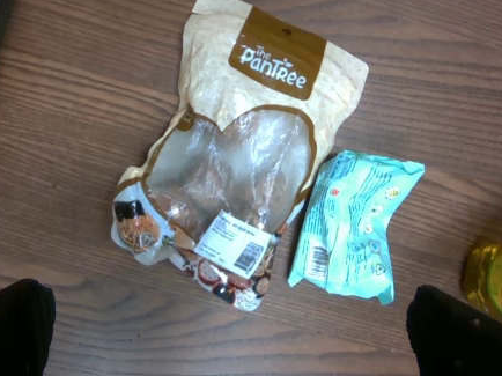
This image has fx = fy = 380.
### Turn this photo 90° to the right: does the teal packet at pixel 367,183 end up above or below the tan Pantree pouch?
below

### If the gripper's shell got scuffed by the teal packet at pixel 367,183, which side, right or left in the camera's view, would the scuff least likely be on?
left

